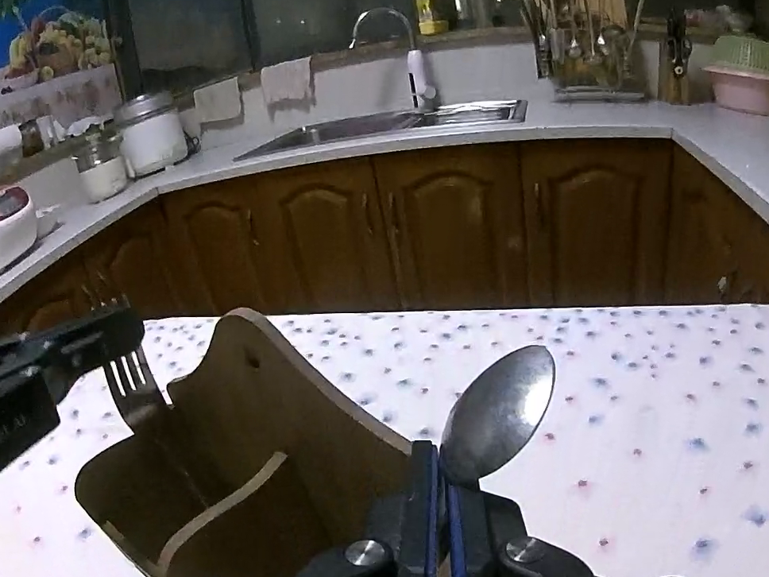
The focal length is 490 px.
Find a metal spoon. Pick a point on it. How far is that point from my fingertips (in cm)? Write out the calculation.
Where the fingertips would meet: at (438, 463), depth ≈ 12.9 cm
Metal spoon: at (508, 408), depth ≈ 11.3 cm
Ahead = object depth - fingertip depth = 11.3 - 12.9 = -1.6 cm
Right of the fingertips ≈ 1.6 cm
Down from the fingertips ≈ -1.8 cm
Straight-line distance = √(ahead² + right² + down²) = √((-1.6)² + 1.6² + (-1.8)²) = 2.9 cm
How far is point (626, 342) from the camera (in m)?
0.40
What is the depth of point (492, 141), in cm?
104.3
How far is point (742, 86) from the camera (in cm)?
104.3
